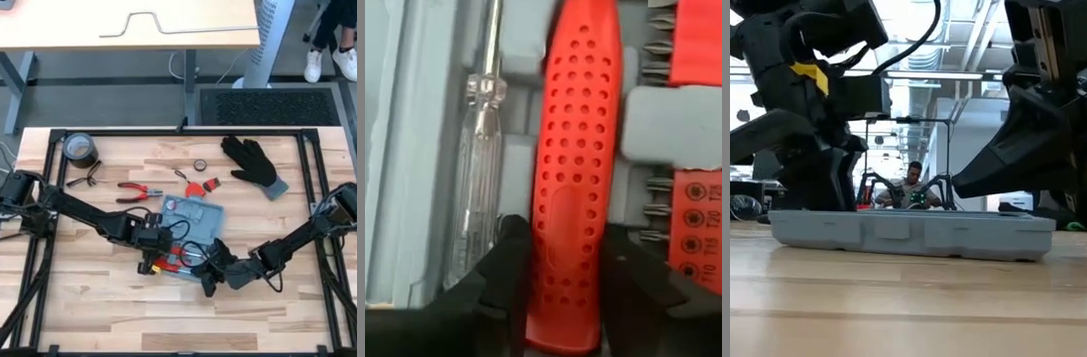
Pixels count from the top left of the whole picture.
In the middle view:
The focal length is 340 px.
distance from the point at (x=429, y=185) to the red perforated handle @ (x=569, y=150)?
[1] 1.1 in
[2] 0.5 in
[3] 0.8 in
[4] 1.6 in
[4] 1.6 in
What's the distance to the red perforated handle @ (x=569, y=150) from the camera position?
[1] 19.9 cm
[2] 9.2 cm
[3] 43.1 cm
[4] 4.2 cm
[2] 9.2 cm
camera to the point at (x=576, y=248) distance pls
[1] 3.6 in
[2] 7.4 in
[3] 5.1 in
[1] 3.6 in
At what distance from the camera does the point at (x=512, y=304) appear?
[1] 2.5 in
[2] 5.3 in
[1] 2.5 in
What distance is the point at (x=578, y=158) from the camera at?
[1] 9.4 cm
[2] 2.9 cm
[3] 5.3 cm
[1] 9.4 cm
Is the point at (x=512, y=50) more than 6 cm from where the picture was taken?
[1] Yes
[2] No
[1] Yes
